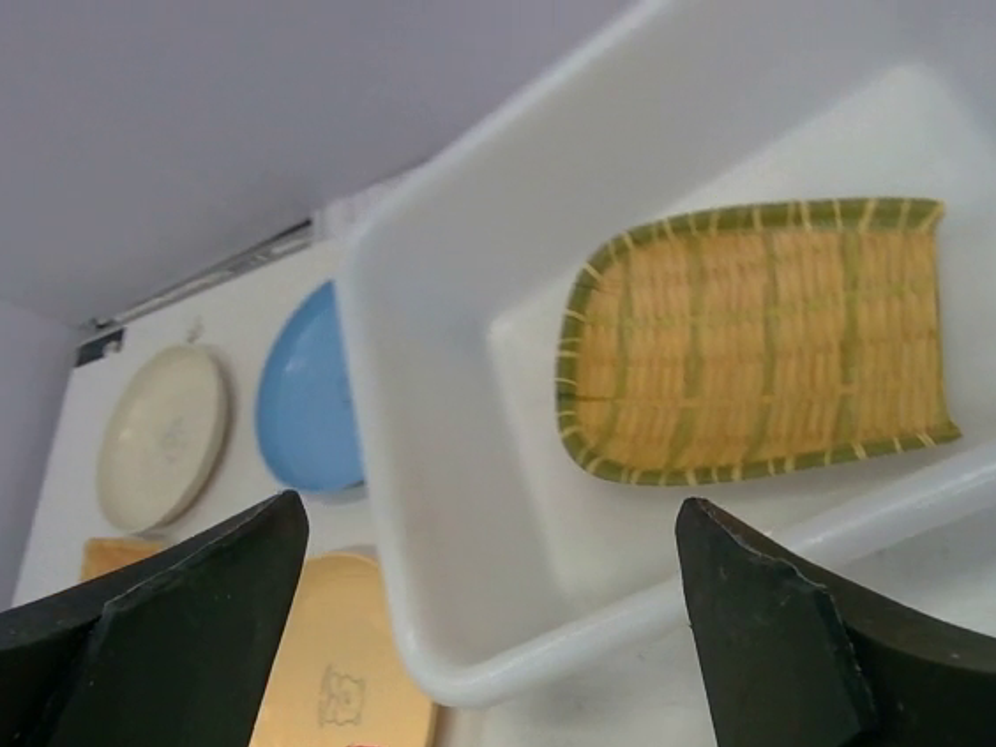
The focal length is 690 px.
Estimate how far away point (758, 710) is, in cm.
10.1
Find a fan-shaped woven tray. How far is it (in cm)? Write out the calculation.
Pixel: (744, 343)
Edges: (559, 356), (937, 328)
Size in the image = √((937 − 559)² + (356 − 328)²) = 379 px
True size ≈ 20.4 cm
Depth = focal length × true size ÷ size in the image = 690 × 20.4 ÷ 379 = 37.1 cm
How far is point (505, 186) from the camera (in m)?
0.428
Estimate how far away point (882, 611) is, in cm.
8.6
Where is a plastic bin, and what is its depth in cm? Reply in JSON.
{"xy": [528, 565], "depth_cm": 42.8}
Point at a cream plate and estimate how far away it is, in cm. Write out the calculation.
Pixel: (163, 437)
Edges: (122, 530), (203, 350)
Size in the image = √((203 − 122)² + (530 − 350)²) = 197 px
True size ≈ 19.9 cm
Depth = focal length × true size ÷ size in the image = 690 × 19.9 ÷ 197 = 69.7 cm
